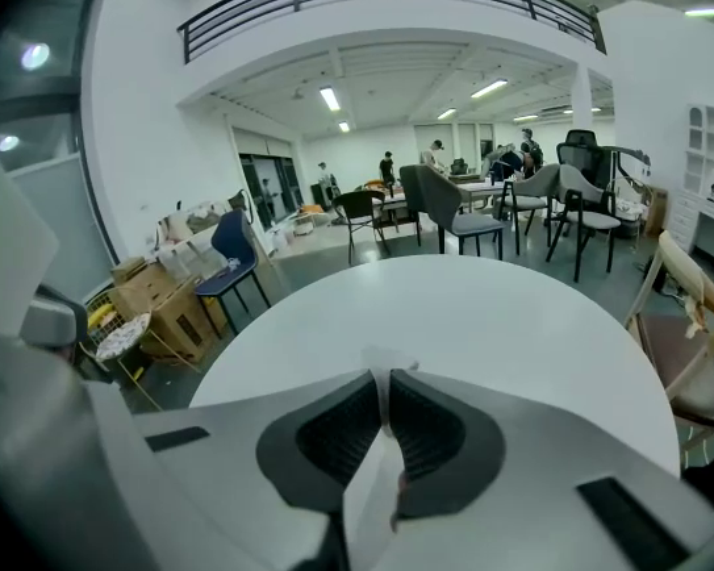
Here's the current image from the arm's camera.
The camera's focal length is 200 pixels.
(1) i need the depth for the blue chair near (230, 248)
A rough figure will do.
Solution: Its depth is about 145 centimetres.
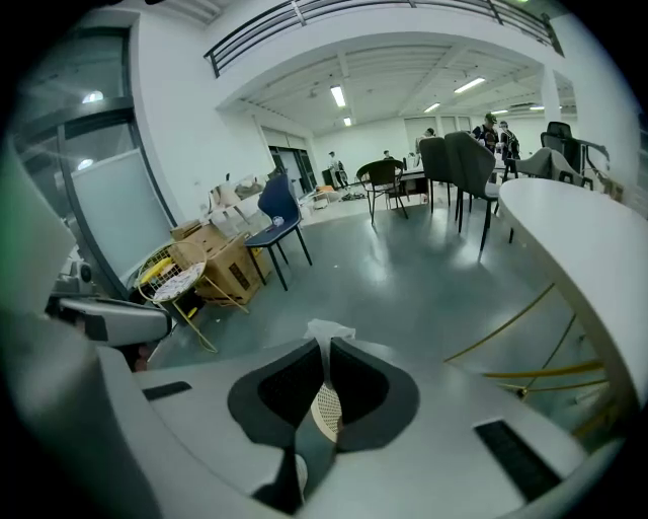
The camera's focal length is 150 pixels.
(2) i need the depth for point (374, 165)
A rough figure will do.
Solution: Its depth is about 140 centimetres.
